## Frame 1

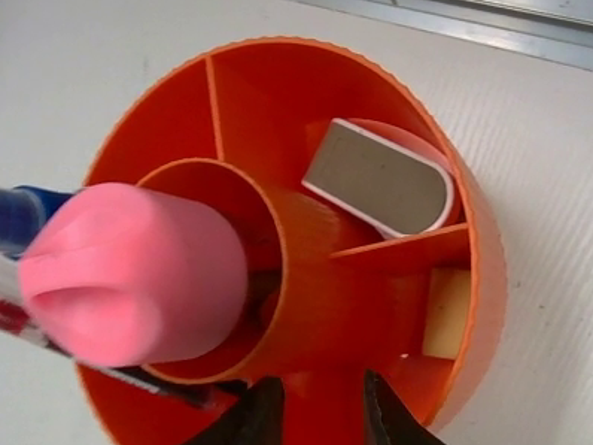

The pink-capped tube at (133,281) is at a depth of 12.1 cm.
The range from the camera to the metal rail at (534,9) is 26.0 cm.
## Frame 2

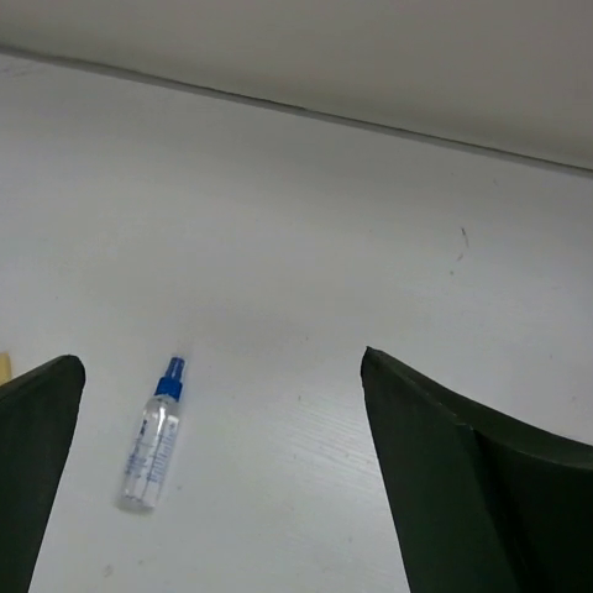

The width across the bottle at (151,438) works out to 3.4 cm.
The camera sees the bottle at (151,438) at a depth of 43.1 cm.
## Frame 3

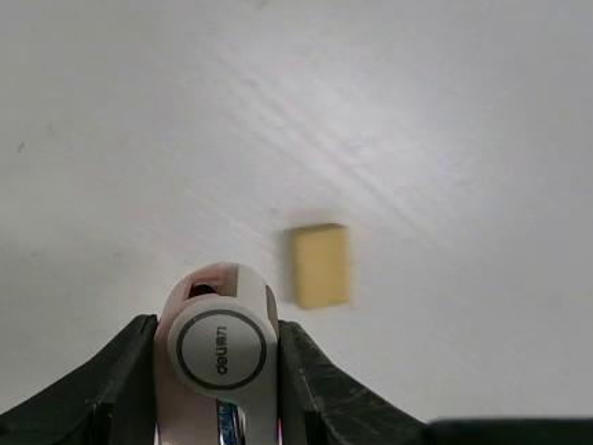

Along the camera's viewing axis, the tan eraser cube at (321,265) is 21.5 cm out.
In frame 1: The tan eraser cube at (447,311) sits 21.5 cm from the camera.
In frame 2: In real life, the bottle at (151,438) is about 13.7 cm long.
